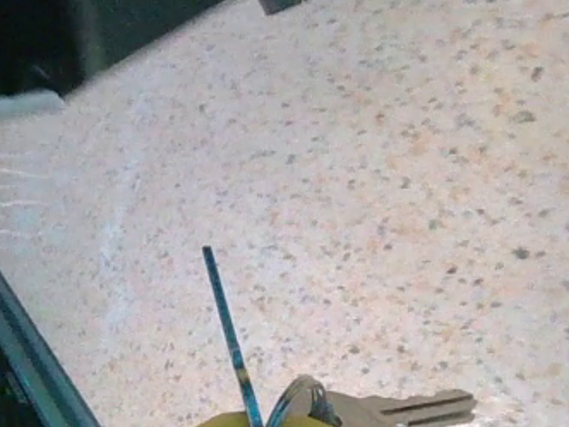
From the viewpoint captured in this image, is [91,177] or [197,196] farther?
[91,177]

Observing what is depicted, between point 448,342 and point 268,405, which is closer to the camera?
point 448,342

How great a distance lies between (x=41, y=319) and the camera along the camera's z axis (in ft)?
1.528

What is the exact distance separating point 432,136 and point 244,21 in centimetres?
12.0

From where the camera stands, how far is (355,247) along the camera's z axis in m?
0.231

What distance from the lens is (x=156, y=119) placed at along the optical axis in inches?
13.72

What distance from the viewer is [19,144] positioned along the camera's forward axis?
1.741ft

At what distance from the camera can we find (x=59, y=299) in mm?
442

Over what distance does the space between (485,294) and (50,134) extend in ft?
1.225

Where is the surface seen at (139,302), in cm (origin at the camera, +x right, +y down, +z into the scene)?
(-7.7, 4.7, 35.3)

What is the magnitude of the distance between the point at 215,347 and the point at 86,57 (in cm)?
19.4

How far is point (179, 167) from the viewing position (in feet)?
1.076

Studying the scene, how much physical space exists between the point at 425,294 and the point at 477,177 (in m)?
0.039

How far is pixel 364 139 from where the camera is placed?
23.0 cm

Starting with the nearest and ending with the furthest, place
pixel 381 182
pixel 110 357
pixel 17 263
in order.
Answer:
pixel 381 182, pixel 110 357, pixel 17 263

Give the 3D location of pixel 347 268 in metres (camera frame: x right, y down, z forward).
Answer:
(0.021, 0.019, 0.234)

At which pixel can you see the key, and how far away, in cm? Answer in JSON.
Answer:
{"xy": [367, 419], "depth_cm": 10.6}

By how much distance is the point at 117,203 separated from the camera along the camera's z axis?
0.381m
